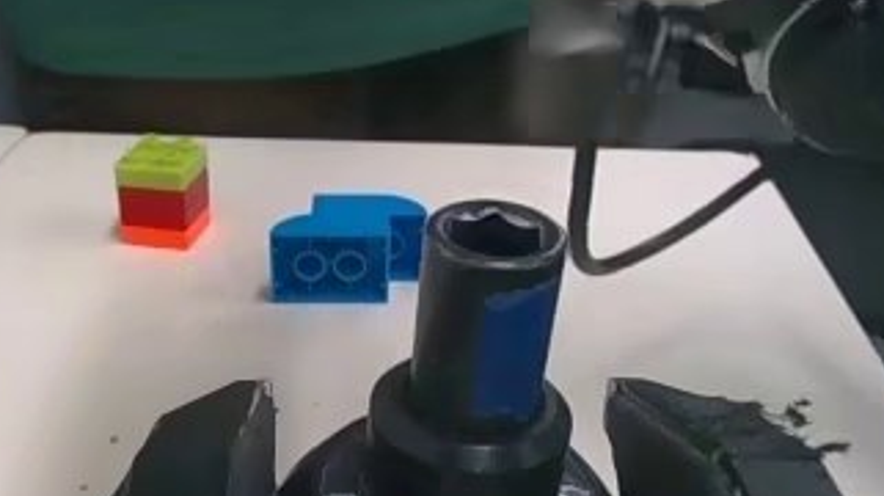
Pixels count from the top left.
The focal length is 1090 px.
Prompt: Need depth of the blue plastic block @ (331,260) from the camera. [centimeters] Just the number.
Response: 42.5

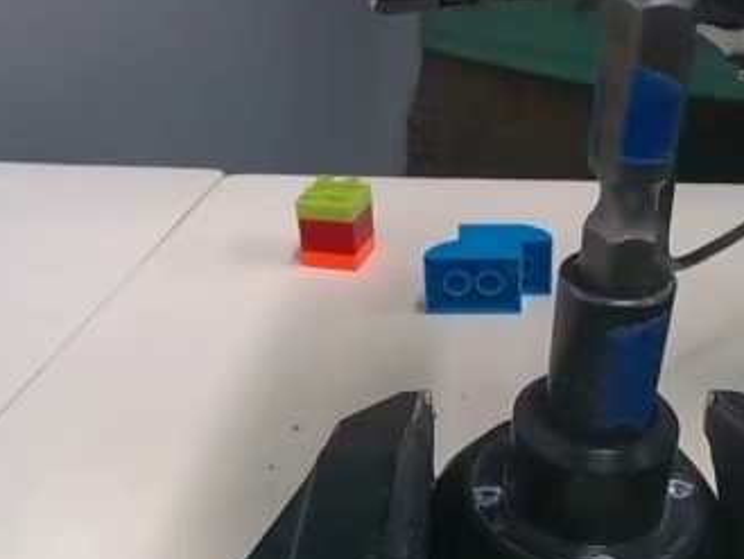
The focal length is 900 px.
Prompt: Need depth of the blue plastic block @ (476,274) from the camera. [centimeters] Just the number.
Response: 42.0

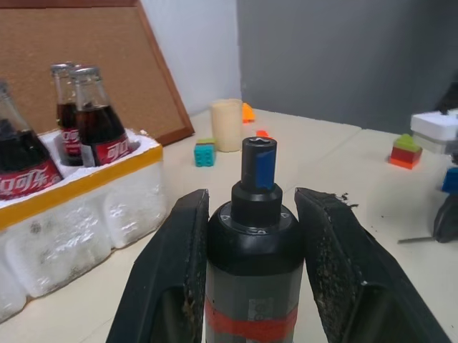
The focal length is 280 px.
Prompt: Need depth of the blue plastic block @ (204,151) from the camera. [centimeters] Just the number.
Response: 47.1

